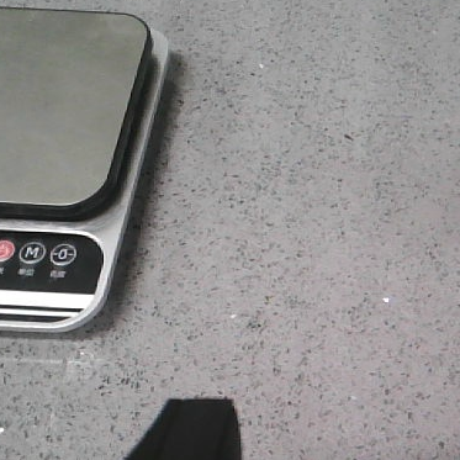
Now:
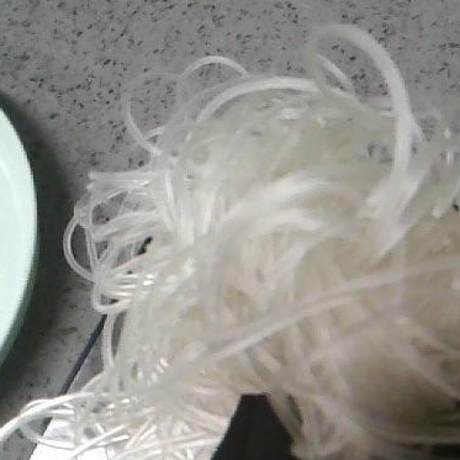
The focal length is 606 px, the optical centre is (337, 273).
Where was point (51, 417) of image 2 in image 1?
out of view
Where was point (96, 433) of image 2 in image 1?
out of view
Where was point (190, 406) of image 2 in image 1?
out of view
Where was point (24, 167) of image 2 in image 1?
out of view
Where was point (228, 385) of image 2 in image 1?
out of view
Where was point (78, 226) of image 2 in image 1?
out of view
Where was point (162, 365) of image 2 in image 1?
out of view
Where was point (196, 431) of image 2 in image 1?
out of view
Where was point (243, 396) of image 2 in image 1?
out of view
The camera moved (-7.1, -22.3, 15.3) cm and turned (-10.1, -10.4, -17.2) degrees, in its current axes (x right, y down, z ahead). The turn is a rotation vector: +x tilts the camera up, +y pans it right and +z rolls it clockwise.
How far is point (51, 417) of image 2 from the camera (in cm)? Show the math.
Same point in image 1: out of view, so can't triangulate
Depth ≈ 19.6 cm
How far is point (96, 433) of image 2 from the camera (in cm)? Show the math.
Same point in image 1: out of view, so can't triangulate
Depth ≈ 17.0 cm
